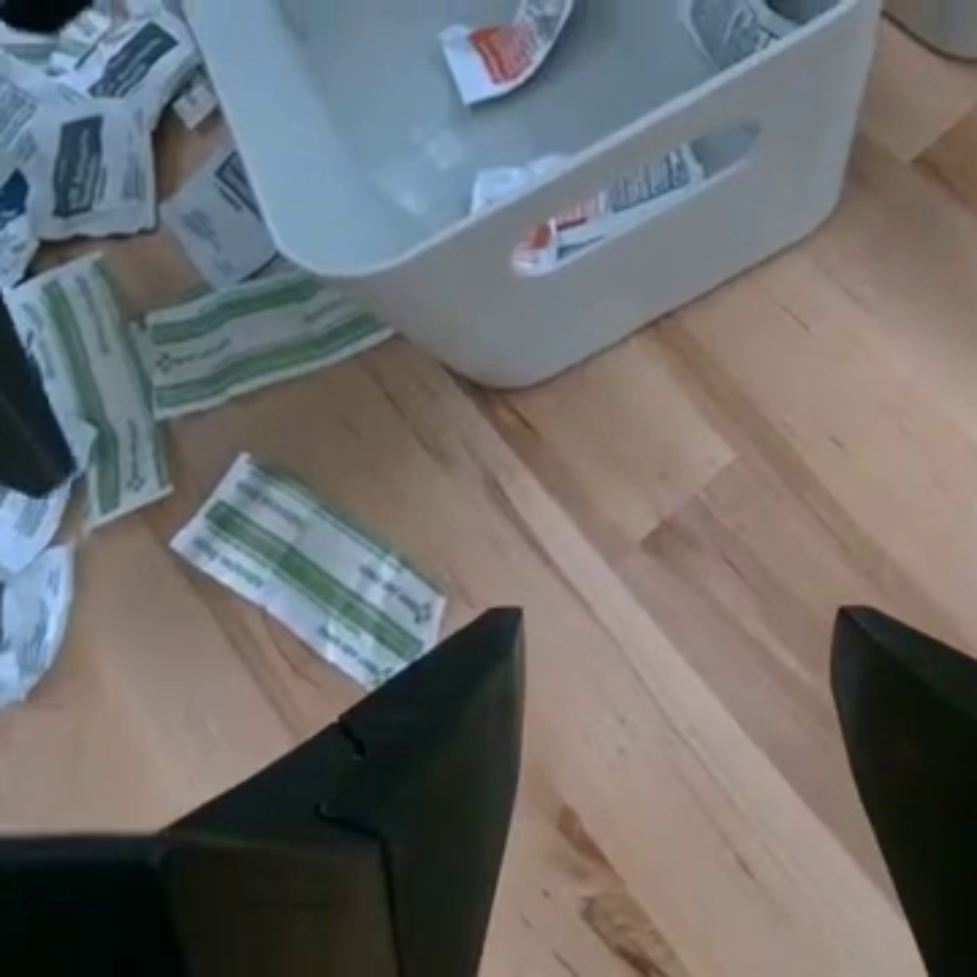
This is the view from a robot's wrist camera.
If you widened the canvas to add room next to the narrow green-white strip packet at (63, 302) on the side away from the narrow green-and-white paper strip packet at (261, 538), which edge would you extend, left or right? left
If you subtract the horizontal image position of the narrow green-and-white paper strip packet at (261, 538) from that of the narrow green-white strip packet at (63, 302), measured from the left edge, is the result positive? no
In top-left-origin pixel coordinates, would checking whether the y of the narrow green-and-white paper strip packet at (261, 538) exceeds the y of the narrow green-white strip packet at (63, 302) return true? yes
